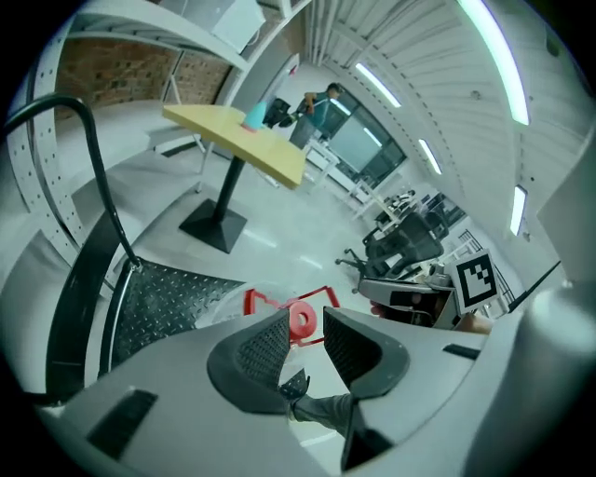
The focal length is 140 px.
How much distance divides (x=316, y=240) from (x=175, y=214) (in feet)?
4.701

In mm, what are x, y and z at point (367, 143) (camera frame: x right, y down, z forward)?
(2249, -3382, 4176)

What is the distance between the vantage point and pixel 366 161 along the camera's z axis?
462.2cm

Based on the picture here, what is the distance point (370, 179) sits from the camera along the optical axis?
504.2 centimetres

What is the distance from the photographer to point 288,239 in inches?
56.23

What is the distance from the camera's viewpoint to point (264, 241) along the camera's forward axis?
1.212 meters

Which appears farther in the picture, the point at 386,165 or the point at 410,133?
the point at 386,165

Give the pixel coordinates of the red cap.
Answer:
(301,319)

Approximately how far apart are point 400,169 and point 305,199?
15.815 feet

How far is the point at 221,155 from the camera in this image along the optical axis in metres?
1.586

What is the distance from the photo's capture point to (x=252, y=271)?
0.977 metres

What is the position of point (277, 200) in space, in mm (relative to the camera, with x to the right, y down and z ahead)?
(-341, -496, 1750)

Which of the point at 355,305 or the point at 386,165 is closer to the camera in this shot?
the point at 355,305

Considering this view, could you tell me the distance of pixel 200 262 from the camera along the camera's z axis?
2.538 ft

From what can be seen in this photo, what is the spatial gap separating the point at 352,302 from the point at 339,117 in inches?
204.15

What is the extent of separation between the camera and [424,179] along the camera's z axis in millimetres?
4564

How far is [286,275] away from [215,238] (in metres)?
0.614

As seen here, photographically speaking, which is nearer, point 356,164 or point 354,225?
point 354,225
